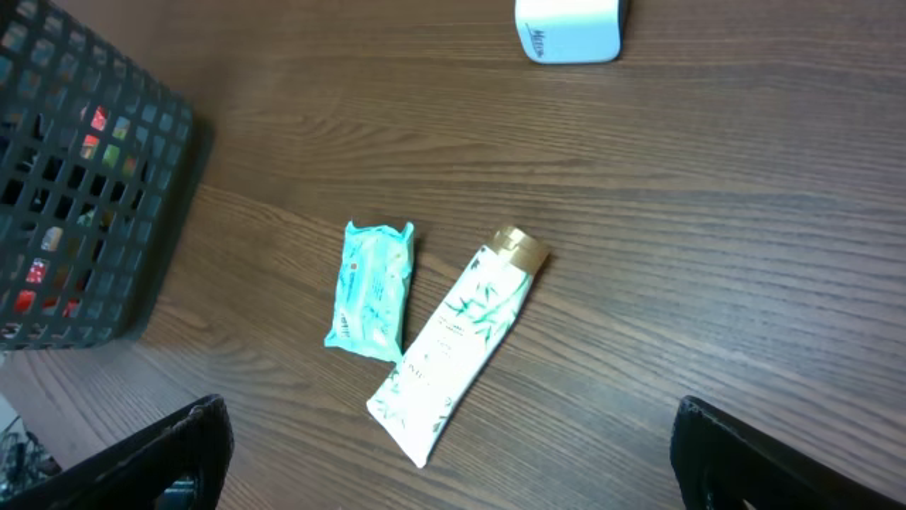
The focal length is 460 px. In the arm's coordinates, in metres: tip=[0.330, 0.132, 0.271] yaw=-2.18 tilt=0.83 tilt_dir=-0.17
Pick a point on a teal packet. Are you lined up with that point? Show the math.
Teal packet: at (375, 269)
Going straight down, the gripper lands at: (611, 404)
Gap right in the image ≈ -0.197 m
Gap up in the image ≈ 0.118 m
Image right, in the arm's axes = (cos(yaw), sin(yaw)) = (cos(-2.18), sin(-2.18)) = (-0.572, -0.820)
Image up, in the arm's axes = (-sin(yaw), cos(yaw)) = (0.820, -0.572)
Move = gap right × image right + gap up × image up = -0.197 × (-0.572, -0.820) + 0.118 × (0.820, -0.572) = (0.209, 0.094) m
Target = tip + move = (0.330, 0.132) + (0.209, 0.094) = (0.539, 0.226) m
Distance to move = √(0.209² + 0.094²) = 0.229 m
Lined up (within 0.02 m)? 0.229 ≥ 0.02, so no
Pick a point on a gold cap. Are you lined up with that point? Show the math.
Gold cap: at (517, 248)
Going straight down, the gripper lands at: (611, 404)
Gap right in the image ≈ -0.056 m
Gap up in the image ≈ 0.117 m
Image right, in the arm's axes = (cos(yaw), sin(yaw)) = (cos(-2.18), sin(-2.18)) = (-0.572, -0.820)
Image up, in the arm's axes = (-sin(yaw), cos(yaw)) = (0.820, -0.572)
Move = gap right × image right + gap up × image up = -0.056 × (-0.572, -0.820) + 0.117 × (0.820, -0.572) = (0.128, -0.021) m
Target = tip + move = (0.330, 0.132) + (0.128, -0.021) = (0.458, 0.111) m
Distance to move = √(0.128² + (-0.021)²) = 0.130 m
Lined up (within 0.02 m)? 0.130 ≥ 0.02, so no
